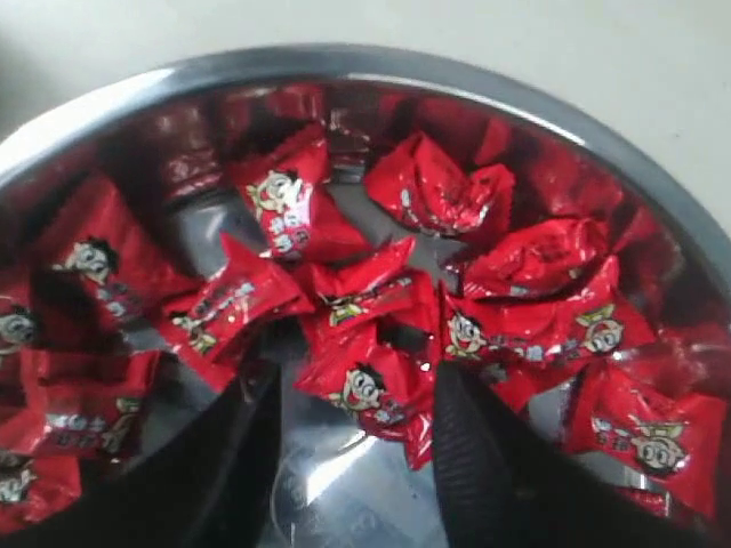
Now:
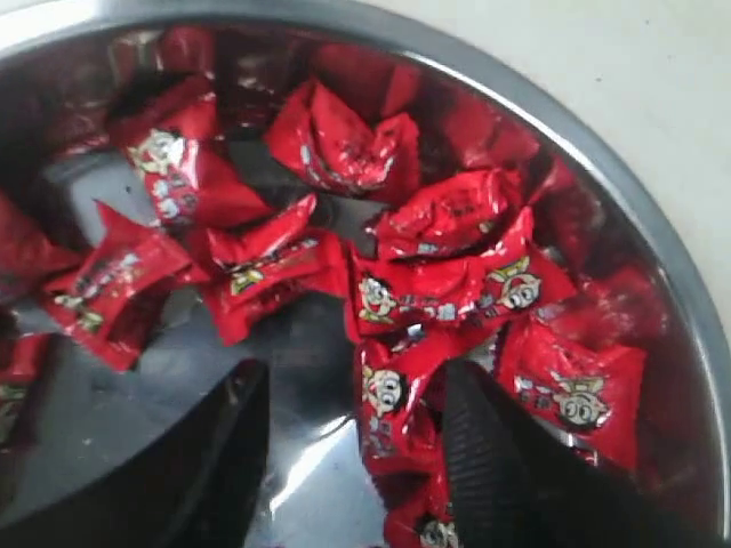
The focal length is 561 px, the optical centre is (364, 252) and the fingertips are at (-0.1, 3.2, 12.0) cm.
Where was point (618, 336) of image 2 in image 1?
[694, 384]
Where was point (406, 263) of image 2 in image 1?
[492, 303]
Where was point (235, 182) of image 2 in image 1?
[342, 221]
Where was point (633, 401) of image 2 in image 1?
[712, 448]
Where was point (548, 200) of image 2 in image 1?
[631, 248]
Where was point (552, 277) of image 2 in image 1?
[633, 324]
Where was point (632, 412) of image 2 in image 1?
[710, 459]
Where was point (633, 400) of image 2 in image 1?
[712, 447]
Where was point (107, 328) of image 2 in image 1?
[218, 350]
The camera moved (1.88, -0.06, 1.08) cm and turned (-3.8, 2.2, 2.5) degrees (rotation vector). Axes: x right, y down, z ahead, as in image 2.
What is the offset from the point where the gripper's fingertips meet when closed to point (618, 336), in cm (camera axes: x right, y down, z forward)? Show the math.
Match in image 1: (694, 384)
Lens distortion: small
With the camera's turn undone = (694, 384) rotated by (3.8, -2.2, -2.5) degrees = (666, 329)
Parallax in x = 666 − 618 = 48 px
Pixels from centre = 666 − 364 = 302 px
Depth = (focal length × move right − pixels from centre × move ahead) ÷ parallax = (561 × 1.88 − 302 × 1.08) ÷ 48 = (1054.68 − 326.16) ÷ 48 = 728.52 ÷ 48 = 15.2 cm
Right of the camera = (x − centre x) × depth ÷ focal length = (618 − 364) × 15.2 ÷ 561 = 6.9 cm
Down from the camera = (y − centre y) × depth ÷ focal length = (336 − 252) × 15.2 ÷ 561 = 2.3 cm
From the fingertips = (right, down, depth) − fingertips = (6.9, 2.3, 15.2) − (-0.1, 3.2, 12.0) = (7.0, -0.9, 3.2) cm
Is that point where the fingertips would close? no
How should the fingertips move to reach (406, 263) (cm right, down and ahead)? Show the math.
Match in image 1: (492, 303)
Lens distortion: small
With the camera's turn undone = (492, 303) rotated by (3.8, -2.2, -2.5) degrees = (470, 260)
Parallax in x = 470 − 406 = 64 px
Pixels from centre = 470 − 364 = 106 px
Depth = (focal length × move right − pixels from centre × move ahead) ÷ parallax = (561 × 1.88 − 106 × 1.08) ÷ 64 = (1054.68 − 114.48) ÷ 64 = 940.2 ÷ 64 = 14.7 cm
Right of the camera = (x − centre x) × depth ÷ focal length = (406 − 364) × 14.7 ÷ 561 = 1.1 cm
Down from the camera = (y − centre y) × depth ÷ focal length = (263 − 252) × 14.7 ÷ 561 = 0.3 cm
From the fingertips = (right, down, depth) − fingertips = (1.1, 0.3, 14.7) − (-0.1, 3.2, 12.0) = (1.2, -2.9, 2.7) cm
Is that point where the fingertips would close? no
